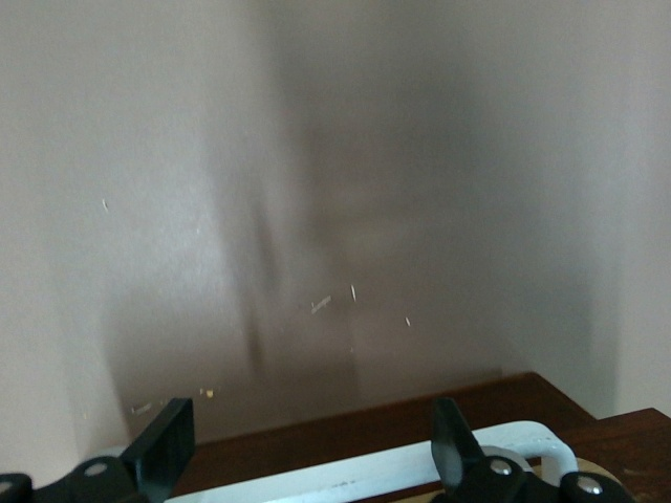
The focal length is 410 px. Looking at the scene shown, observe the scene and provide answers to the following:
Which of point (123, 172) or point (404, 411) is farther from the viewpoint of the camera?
point (404, 411)

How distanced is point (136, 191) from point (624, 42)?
34.3 cm

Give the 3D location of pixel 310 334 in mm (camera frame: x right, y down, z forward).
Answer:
(-20, 56, 289)

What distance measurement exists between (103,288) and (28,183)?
0.074 meters

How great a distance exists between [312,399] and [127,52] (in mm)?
255

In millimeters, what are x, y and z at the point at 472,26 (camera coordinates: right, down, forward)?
(87, -150, 263)

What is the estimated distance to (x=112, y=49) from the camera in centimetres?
23.2

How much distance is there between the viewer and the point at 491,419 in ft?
0.898

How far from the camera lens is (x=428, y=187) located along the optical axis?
0.281 meters

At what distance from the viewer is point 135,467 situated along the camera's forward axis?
11.3 centimetres

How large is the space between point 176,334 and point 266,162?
13.0 centimetres

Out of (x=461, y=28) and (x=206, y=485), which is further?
(x=461, y=28)

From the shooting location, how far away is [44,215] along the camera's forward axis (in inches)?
9.60

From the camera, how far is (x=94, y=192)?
0.246 meters

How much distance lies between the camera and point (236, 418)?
292mm

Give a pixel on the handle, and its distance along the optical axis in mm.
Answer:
(366, 474), 143 mm

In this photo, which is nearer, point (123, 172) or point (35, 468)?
point (123, 172)

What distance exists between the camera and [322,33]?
24.9 centimetres
